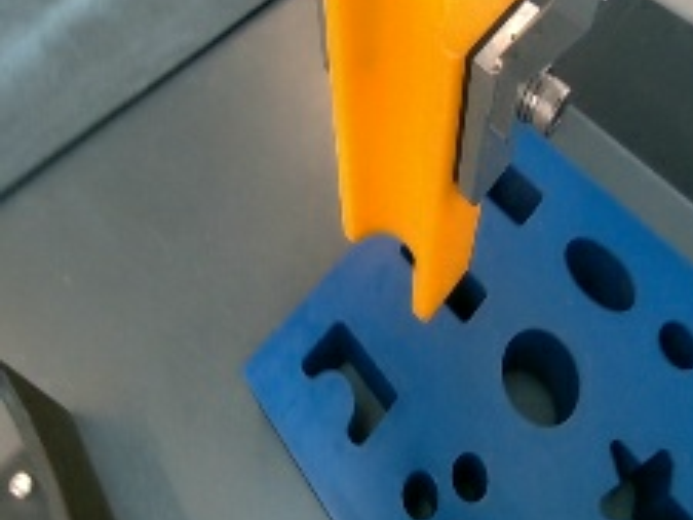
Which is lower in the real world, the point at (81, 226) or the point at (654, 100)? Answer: The one that's lower is the point at (81, 226).
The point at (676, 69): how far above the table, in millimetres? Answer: Relative to the table, the height of the point at (676, 69) is 67 mm.
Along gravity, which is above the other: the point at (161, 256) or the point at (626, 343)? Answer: Of the point at (161, 256) and the point at (626, 343), the point at (626, 343) is higher.
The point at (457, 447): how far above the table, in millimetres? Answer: Measured up from the table, the point at (457, 447) is at 49 mm.
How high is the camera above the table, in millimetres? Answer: The camera is 310 mm above the table.
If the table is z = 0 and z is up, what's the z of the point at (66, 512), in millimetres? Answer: Relative to the table, the height of the point at (66, 512) is 57 mm.
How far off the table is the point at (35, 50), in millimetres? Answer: Measured up from the table, the point at (35, 50) is at 46 mm.
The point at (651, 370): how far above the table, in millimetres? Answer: The point at (651, 370) is 49 mm above the table.
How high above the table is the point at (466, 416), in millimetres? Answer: Measured up from the table, the point at (466, 416) is at 49 mm.
